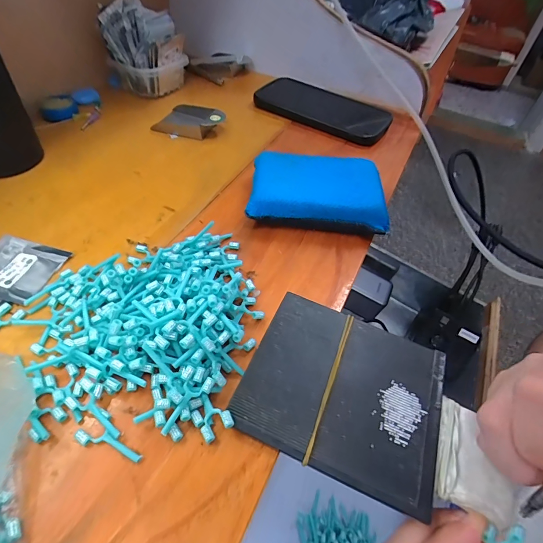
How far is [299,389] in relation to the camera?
0.194 m

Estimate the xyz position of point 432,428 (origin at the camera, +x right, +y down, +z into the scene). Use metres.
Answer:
(0.087, 0.085, 0.186)

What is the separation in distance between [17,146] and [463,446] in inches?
15.82

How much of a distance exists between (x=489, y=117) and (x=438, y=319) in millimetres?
2255

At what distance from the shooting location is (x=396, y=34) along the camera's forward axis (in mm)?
520

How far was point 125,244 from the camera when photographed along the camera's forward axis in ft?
0.859

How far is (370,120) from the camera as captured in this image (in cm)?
44.8

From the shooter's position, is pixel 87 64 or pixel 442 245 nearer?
pixel 87 64

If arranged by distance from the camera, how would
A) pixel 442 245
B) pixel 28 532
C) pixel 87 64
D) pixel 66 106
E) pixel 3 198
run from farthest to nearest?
pixel 442 245
pixel 87 64
pixel 66 106
pixel 3 198
pixel 28 532

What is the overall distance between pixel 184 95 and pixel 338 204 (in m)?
0.290

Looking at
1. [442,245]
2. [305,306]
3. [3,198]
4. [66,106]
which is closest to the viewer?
[305,306]

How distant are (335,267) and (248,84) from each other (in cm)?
32.2

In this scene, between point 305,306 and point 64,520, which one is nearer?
point 64,520

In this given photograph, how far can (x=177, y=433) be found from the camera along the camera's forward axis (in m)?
0.173

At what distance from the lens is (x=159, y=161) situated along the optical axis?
335mm

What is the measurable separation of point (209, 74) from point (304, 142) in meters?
0.191

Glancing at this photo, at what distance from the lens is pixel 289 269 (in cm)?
25.6

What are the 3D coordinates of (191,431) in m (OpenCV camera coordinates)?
(-0.041, 0.083, 0.178)

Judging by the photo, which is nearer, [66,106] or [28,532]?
[28,532]

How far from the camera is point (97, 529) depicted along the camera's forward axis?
0.149 metres

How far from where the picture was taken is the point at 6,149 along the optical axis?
0.971 feet

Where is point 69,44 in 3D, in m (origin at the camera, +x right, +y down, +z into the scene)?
(-0.251, -0.282, 0.426)

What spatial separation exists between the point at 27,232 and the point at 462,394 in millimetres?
520
